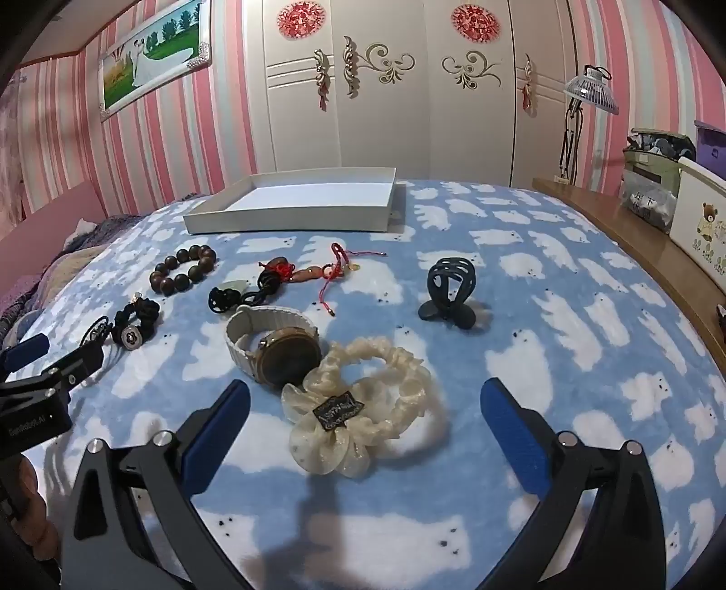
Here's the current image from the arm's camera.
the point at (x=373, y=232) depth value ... 352 millimetres
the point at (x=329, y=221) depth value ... 353 millimetres
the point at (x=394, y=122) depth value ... 1049 millimetres
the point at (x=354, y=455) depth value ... 124 millimetres
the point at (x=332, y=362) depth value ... 156 millimetres
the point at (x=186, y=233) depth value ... 405 millimetres
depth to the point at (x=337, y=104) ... 1003 millimetres
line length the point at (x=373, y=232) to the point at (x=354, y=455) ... 281 millimetres
